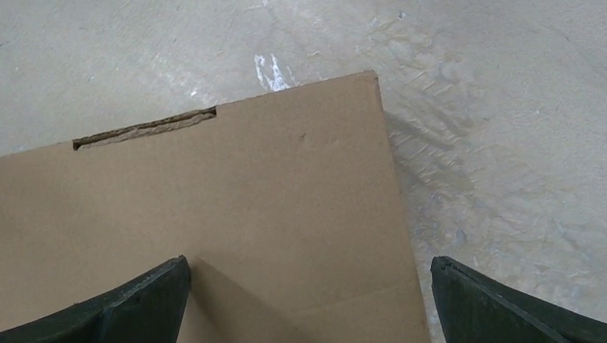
Input: which one closer to camera, the spot at pixel (18, 38) or the spot at pixel (168, 134)?
Output: That's the spot at pixel (168, 134).
Input: Is the gap between the camera and the spot at pixel (451, 210) smaller than 20 inches?
Output: Yes.
Input: How far into the scene is the spot at pixel (82, 50), counting from the camera? Report lengths in inches.
Output: I'd say 9.3 inches.
Input: Which is farther from the spot the photo was taken from, the spot at pixel (564, 206) or the spot at pixel (275, 252)?
Output: The spot at pixel (564, 206) is further away.
Input: How far is the spot at pixel (363, 328) from me, looking through this camera? Report lengths in inches.
Output: Roughly 5.7 inches.
